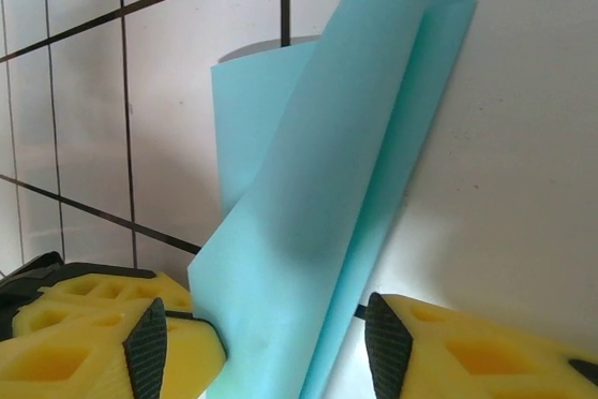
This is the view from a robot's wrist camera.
Operator: Tell me how to nudge the arm so it's aiming right at the curled sheet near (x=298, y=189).
Robot: 0.8 cm to the right and 2.0 cm up, roughly.
